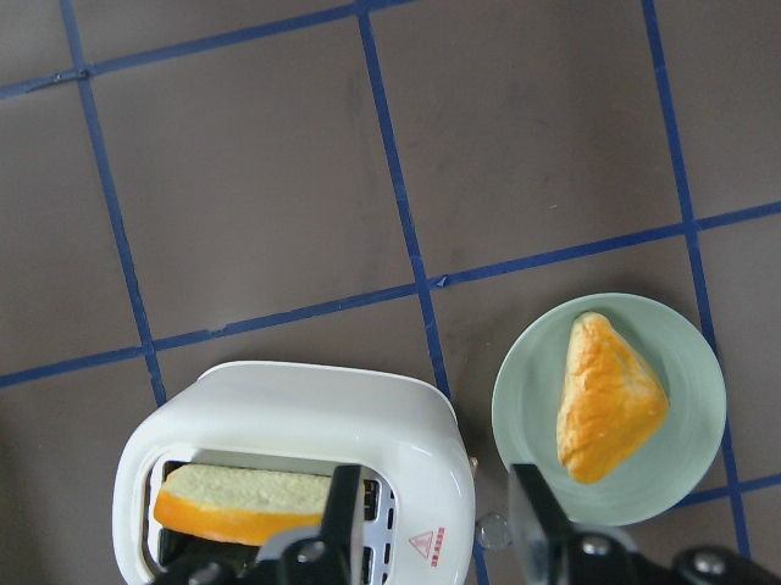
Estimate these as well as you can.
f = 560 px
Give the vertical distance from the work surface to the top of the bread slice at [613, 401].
It reaches 5.1cm.

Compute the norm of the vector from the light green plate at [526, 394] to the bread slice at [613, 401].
It comes to 7.4cm.

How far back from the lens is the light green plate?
Around 49.7cm.

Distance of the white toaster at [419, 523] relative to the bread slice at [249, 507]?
Just about 11.1cm.

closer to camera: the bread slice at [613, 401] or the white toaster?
Looks like the white toaster.

